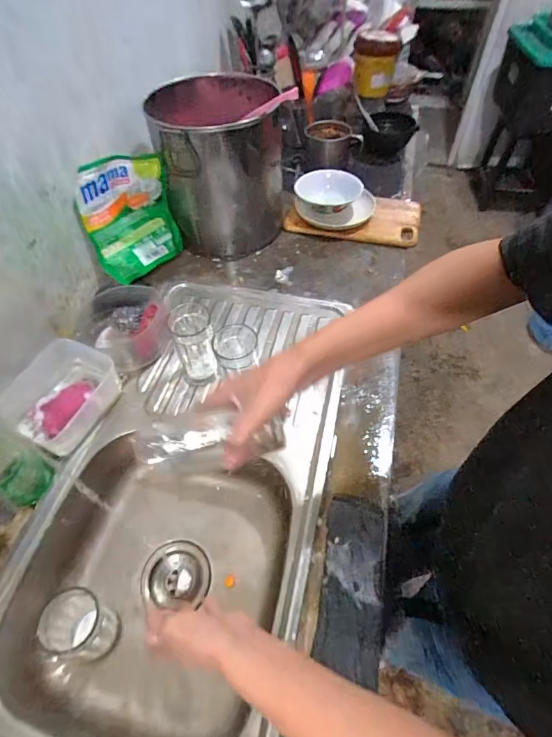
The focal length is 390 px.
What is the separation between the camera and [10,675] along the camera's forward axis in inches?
20.43

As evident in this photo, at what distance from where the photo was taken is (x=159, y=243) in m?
0.831

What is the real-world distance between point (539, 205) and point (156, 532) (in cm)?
259.3

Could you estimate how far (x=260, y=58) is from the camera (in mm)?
1207

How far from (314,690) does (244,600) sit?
0.310 metres

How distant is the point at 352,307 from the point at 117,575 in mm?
629

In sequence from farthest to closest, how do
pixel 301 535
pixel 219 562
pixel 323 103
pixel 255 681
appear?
1. pixel 323 103
2. pixel 219 562
3. pixel 301 535
4. pixel 255 681

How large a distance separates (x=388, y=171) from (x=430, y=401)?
0.935 m

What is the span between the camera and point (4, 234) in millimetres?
569

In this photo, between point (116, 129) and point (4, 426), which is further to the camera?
point (116, 129)

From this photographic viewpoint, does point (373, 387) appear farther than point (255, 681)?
Yes

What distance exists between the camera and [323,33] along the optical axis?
143.2 centimetres

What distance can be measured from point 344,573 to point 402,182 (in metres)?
1.018

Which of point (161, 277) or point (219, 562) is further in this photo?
point (161, 277)

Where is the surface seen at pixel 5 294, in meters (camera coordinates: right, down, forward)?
(-0.415, -0.115, 0.590)

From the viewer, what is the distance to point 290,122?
1.125 meters

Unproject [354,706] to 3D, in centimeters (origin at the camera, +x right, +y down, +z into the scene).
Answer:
(6.1, 26.4, 32.1)

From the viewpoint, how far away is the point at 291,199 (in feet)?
3.238

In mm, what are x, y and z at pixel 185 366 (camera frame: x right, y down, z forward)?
(-159, -4, 683)

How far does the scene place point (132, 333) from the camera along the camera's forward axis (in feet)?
2.425

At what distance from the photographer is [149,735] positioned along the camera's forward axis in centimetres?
50.7

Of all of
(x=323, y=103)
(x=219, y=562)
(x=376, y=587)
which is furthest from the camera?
(x=323, y=103)

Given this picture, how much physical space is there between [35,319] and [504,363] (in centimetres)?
170.7
